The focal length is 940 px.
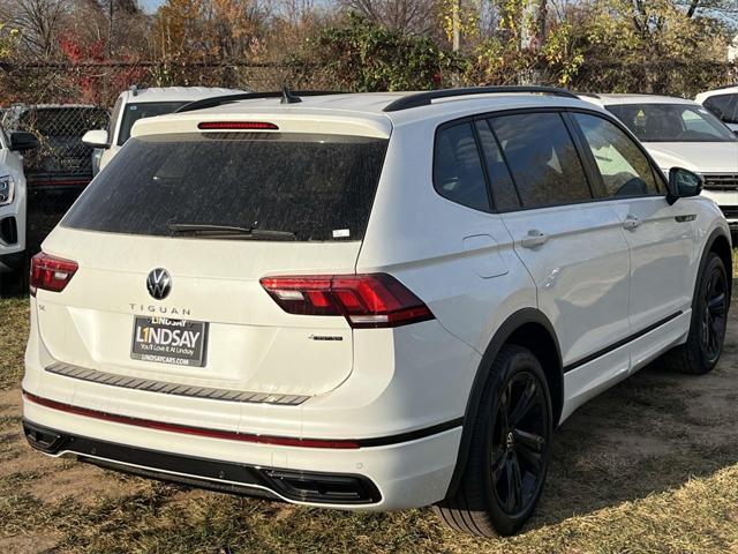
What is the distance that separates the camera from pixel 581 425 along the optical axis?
504cm

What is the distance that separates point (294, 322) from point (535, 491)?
4.72ft

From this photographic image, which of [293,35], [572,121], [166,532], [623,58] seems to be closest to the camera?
[166,532]

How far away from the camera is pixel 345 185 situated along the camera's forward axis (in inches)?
126

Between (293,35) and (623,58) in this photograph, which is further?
(293,35)

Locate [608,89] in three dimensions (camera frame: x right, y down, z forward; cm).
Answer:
(383, -300, 1509)

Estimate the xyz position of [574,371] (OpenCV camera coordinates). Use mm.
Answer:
(904, 413, 4141)

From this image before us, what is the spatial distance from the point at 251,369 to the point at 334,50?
1099 cm

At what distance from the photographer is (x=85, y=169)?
11.8 metres

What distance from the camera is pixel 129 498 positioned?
13.5 ft

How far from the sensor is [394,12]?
39625 mm

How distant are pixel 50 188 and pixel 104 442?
28.3 ft

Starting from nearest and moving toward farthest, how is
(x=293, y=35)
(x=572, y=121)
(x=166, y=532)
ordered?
(x=166, y=532)
(x=572, y=121)
(x=293, y=35)

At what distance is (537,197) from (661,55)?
1283 cm

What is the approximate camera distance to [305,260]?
3027 millimetres

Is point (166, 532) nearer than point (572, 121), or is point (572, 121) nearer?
point (166, 532)

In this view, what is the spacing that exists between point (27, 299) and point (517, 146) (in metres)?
5.78

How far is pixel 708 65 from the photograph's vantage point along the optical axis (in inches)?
634

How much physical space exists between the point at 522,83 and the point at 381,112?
1104 cm

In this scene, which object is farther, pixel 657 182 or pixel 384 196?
pixel 657 182

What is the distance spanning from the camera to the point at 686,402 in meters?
5.41

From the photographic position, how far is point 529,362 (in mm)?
3701

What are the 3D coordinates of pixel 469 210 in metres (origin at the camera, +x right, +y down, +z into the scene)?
(0.38, -0.25, 3.52)
